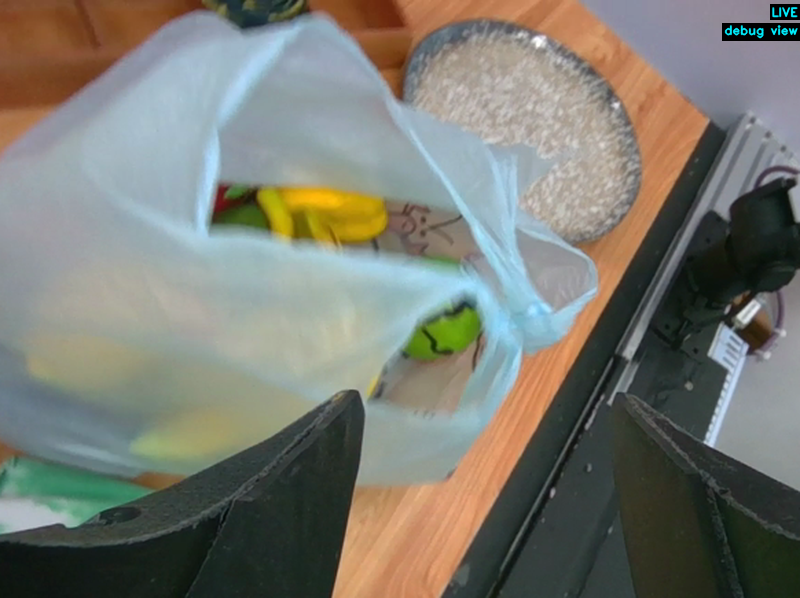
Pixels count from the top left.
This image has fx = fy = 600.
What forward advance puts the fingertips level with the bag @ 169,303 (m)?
0.098 m
